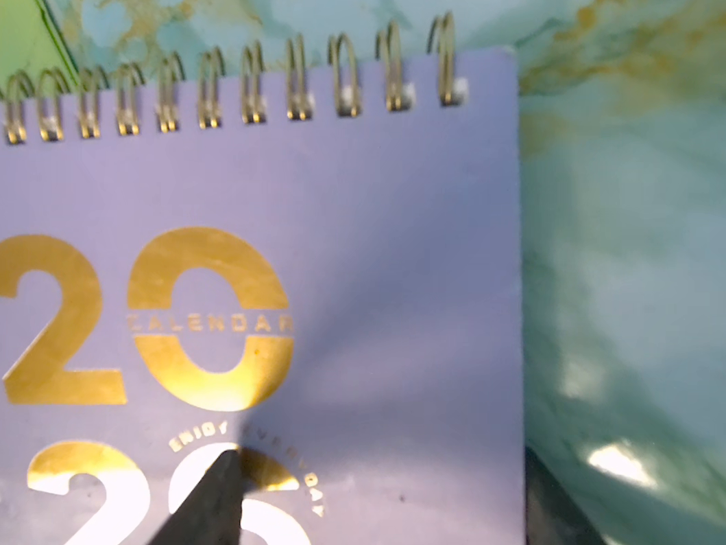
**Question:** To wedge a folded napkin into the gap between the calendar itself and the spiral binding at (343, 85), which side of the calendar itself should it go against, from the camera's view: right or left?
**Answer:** right

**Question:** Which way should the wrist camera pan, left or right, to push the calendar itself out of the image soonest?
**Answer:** right

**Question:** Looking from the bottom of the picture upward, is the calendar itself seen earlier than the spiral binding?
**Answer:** yes

